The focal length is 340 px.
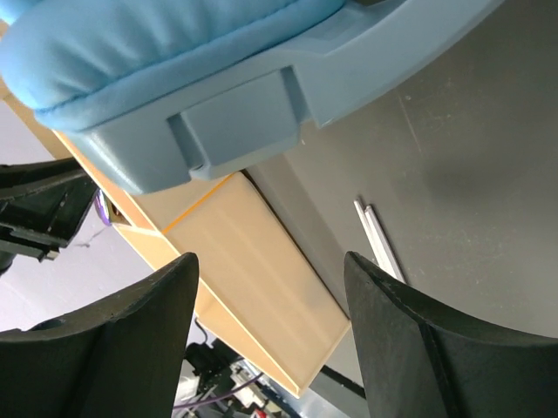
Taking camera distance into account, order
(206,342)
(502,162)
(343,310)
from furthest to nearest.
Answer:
(206,342) → (343,310) → (502,162)

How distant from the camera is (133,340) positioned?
0.08 meters

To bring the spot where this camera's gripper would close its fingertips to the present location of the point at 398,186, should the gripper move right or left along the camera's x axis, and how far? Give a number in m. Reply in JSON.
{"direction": "right", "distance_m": 0.057}

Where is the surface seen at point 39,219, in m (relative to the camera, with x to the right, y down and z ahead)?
(-0.220, 0.007, 0.310)

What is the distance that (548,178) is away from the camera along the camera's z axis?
4.15 inches

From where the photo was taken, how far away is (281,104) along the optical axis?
0.235 feet

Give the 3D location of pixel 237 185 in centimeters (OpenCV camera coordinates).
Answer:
(-2.9, -1.8, 23.7)

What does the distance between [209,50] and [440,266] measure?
152 mm

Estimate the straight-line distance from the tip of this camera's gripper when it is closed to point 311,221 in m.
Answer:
0.08

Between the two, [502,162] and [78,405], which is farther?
[502,162]

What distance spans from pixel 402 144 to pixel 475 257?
0.200 ft

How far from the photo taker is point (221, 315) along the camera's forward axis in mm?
412

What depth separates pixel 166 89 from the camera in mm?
65

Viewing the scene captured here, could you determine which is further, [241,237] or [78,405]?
[241,237]

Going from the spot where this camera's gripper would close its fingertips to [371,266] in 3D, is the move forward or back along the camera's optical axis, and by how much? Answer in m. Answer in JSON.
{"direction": "back", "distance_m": 0.027}

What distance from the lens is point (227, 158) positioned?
78mm

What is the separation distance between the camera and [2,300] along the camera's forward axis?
75.8 cm

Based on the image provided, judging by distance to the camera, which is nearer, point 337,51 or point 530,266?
point 337,51

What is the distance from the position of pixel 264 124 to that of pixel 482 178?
9.0 cm

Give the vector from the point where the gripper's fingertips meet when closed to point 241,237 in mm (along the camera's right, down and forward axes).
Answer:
(-22, -3, 88)

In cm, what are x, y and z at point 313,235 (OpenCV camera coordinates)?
(2.4, 1.6, 23.8)

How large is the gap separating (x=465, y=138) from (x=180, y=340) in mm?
121

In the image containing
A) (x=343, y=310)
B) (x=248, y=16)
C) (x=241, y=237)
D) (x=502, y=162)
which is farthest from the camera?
(x=343, y=310)

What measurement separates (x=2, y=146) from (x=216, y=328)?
2.281ft

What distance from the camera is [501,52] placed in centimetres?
9.2

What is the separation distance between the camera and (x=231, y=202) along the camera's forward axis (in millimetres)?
233
